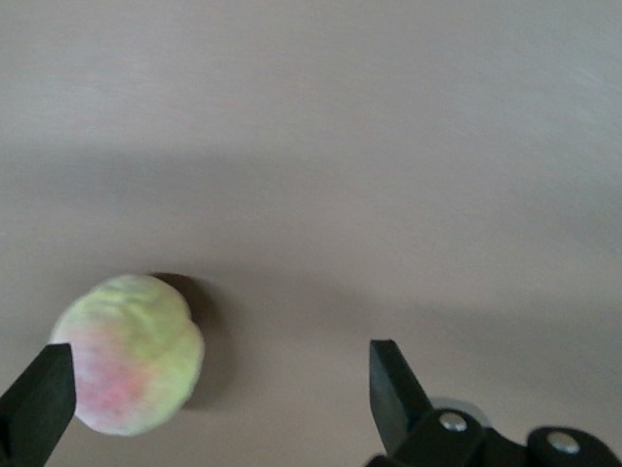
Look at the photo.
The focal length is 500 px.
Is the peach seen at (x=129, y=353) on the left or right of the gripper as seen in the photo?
Should be left.
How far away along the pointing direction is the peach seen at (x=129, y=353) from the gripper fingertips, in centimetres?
About 7.0 centimetres, forward only.
